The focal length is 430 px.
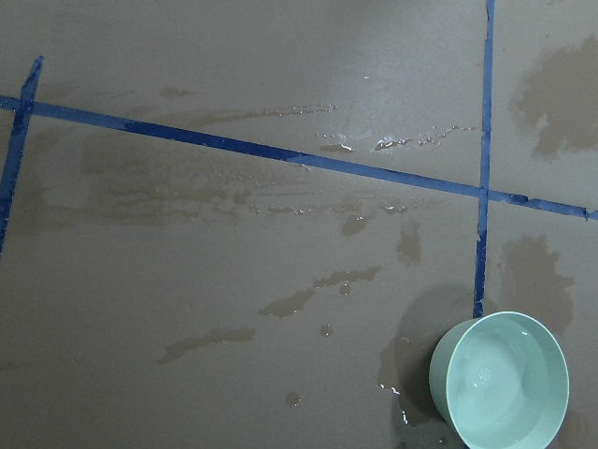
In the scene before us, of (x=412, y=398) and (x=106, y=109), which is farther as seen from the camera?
(x=412, y=398)

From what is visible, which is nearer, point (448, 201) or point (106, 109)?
point (106, 109)

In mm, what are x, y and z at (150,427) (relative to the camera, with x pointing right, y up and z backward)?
(-109, -147, -318)

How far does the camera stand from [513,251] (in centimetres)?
42.0

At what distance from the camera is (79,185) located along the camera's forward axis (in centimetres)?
32.3

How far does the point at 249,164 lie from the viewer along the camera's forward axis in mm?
359

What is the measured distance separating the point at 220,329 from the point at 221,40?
237mm

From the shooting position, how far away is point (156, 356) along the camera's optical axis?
324mm

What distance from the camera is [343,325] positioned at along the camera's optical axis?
0.366 metres

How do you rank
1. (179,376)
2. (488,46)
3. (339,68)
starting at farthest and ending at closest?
(488,46) → (339,68) → (179,376)

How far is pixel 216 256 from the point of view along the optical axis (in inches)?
13.53

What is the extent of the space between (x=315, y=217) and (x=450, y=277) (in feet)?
0.458

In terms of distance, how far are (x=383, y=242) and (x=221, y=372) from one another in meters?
0.173

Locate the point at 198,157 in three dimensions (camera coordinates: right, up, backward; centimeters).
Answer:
(-8.1, 5.6, -34.8)

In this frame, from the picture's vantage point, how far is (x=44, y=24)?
0.328 meters

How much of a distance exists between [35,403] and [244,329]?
5.97 inches

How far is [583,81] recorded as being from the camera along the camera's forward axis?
468mm

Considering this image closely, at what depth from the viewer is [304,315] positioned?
35.8cm

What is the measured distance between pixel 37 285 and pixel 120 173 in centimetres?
9.9

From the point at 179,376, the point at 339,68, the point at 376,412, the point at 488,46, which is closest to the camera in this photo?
the point at 179,376

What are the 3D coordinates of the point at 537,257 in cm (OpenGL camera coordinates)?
(23.4, -3.0, -42.7)

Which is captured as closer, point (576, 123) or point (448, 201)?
point (448, 201)

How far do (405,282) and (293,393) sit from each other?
5.28 inches
